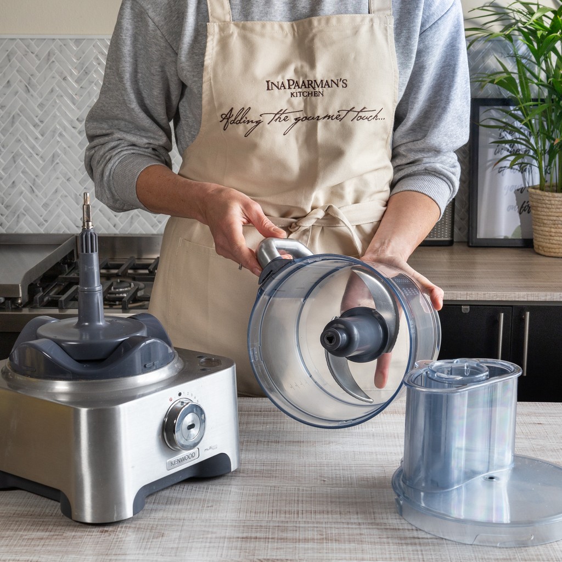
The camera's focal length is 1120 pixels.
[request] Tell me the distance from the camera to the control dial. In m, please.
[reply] 1.10 meters.
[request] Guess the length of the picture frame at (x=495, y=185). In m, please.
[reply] 0.32 meters.
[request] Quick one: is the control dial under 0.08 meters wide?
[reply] Yes.
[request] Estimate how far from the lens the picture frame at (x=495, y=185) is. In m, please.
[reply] 2.42 meters.
